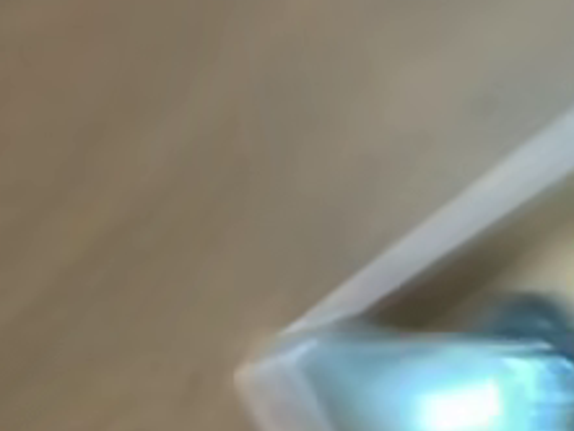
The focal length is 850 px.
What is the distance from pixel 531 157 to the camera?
0.35m

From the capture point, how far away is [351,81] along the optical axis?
0.40 m

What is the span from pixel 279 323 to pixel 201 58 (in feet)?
0.46

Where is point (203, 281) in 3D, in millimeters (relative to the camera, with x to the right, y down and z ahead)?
(-38, 32, 404)

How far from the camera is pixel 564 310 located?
331mm

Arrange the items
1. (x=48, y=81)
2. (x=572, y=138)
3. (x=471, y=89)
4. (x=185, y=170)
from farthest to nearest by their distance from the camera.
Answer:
(x=48, y=81) > (x=185, y=170) > (x=471, y=89) > (x=572, y=138)

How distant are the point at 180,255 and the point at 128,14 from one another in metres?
0.13

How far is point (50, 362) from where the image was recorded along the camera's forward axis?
430 mm

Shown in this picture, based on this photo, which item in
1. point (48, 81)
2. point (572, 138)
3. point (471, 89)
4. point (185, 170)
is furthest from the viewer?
point (48, 81)

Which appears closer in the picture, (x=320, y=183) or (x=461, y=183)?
(x=461, y=183)

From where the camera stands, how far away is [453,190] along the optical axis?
0.36 m

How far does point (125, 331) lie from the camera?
416mm

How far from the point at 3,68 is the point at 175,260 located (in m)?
0.15

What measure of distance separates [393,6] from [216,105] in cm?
9.7

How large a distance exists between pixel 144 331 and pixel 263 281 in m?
0.07

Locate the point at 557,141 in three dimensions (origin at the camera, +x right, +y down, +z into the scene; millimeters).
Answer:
(114, -31, 349)

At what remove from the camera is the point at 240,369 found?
1.268ft

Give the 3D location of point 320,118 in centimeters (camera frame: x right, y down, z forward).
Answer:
(1.7, -4.4, 39.8)

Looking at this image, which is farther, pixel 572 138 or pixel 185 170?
pixel 185 170

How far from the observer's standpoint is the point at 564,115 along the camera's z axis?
351mm

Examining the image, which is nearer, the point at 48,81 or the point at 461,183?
the point at 461,183

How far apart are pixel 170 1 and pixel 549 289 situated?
0.791ft

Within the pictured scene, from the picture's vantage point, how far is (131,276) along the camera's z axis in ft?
1.38
